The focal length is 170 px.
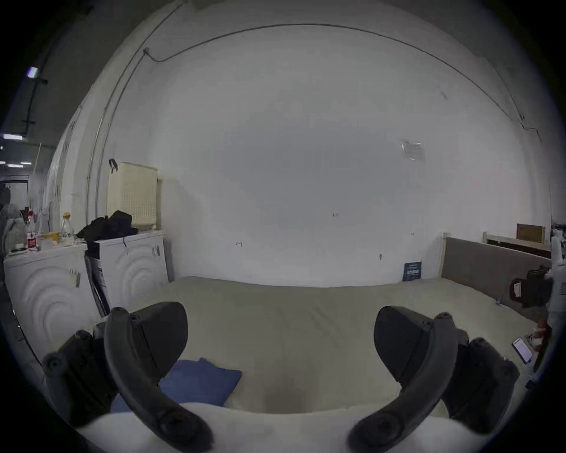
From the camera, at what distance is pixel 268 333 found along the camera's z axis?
1.818 ft

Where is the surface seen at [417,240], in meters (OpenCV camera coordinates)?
(1.003, 0.102, 0.983)

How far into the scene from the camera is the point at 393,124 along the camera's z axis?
945mm

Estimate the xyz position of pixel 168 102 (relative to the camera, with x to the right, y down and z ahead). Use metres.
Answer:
(-1.159, -1.257, 1.106)

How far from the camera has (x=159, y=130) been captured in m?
1.13

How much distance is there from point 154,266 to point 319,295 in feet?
3.65

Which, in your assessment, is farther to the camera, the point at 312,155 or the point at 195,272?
the point at 195,272

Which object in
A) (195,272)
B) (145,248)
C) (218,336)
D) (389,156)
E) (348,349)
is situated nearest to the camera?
(348,349)

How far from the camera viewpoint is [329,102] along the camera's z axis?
0.99 metres

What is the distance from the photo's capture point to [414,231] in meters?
0.98

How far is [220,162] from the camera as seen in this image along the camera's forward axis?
1.09 m

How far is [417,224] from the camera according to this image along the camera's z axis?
97.8 centimetres

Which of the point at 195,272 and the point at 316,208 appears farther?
the point at 195,272

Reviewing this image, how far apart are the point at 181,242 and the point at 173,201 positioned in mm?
335

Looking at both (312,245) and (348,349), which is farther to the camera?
(312,245)

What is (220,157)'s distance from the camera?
42.87 inches

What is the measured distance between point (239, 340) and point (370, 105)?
5.410ft

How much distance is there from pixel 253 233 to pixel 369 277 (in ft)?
2.81

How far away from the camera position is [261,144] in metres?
1.06

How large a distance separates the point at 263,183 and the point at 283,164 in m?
0.18

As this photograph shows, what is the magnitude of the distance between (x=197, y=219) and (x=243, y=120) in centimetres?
81.3

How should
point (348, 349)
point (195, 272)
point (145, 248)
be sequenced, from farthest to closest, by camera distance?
point (195, 272)
point (145, 248)
point (348, 349)

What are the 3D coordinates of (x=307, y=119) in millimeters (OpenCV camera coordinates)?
(171, -755, 1014)
